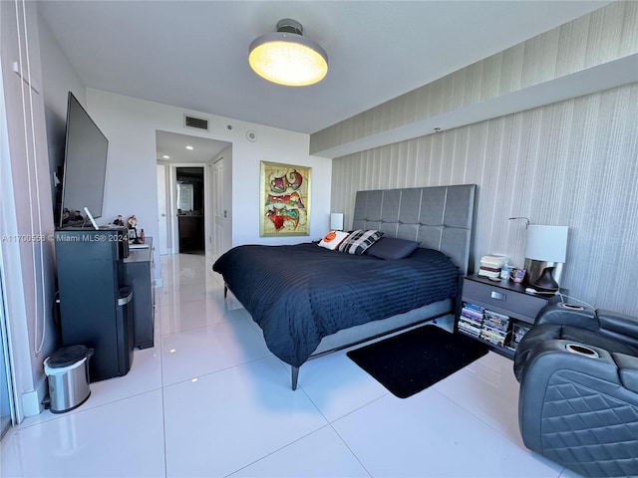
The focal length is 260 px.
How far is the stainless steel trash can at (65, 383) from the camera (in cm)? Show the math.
Opposite edges: (68, 345), (68, 411)
Actual span ≈ 36.9 cm
Span in pixels = 411 - 345 = 66 px
Depth = focal length · actual span / span in pixels = 260 · 36.9 / 66 = 145.4 cm
